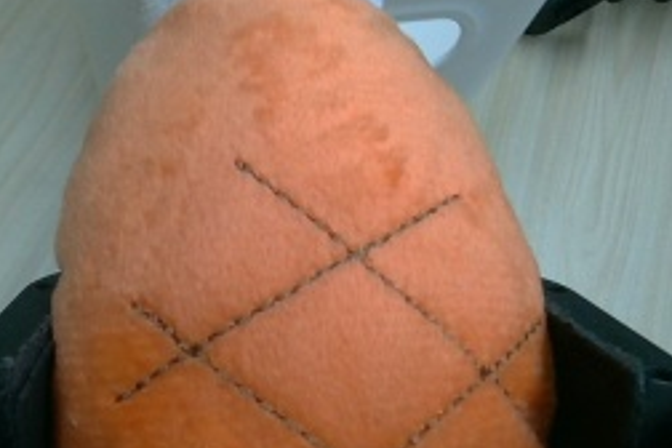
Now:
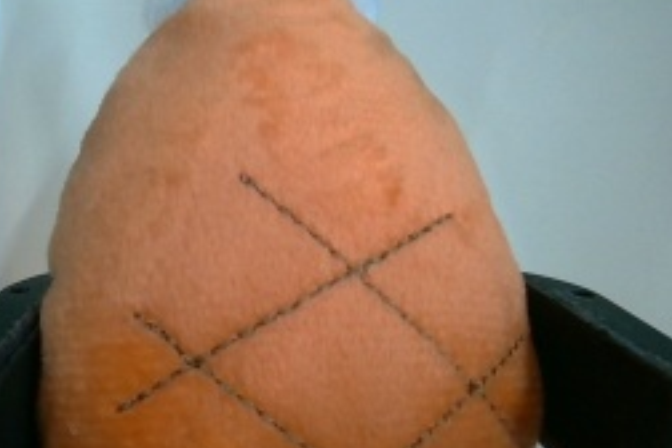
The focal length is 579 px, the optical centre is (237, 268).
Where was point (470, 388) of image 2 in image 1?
moved
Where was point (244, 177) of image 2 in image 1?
moved
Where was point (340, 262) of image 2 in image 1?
moved
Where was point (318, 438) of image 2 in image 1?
moved
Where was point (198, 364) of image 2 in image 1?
moved
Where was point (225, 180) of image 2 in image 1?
moved
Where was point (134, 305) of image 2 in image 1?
moved
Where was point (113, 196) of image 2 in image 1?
moved
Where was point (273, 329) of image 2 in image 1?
moved
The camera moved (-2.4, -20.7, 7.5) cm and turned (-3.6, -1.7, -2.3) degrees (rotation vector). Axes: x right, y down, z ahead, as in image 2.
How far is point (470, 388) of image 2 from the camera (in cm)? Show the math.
Same point in image 1: it moved, so can't triangulate
Estimated depth ≈ 6.9 cm
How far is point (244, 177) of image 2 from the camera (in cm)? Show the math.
Same point in image 1: it moved, so can't triangulate
Estimated depth ≈ 7.0 cm
